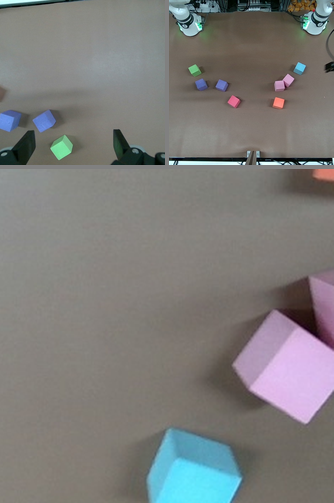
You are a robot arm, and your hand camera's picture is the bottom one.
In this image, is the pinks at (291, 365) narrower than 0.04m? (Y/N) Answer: N
